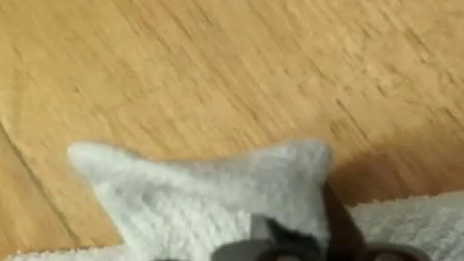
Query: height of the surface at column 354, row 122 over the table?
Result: 0.0 centimetres
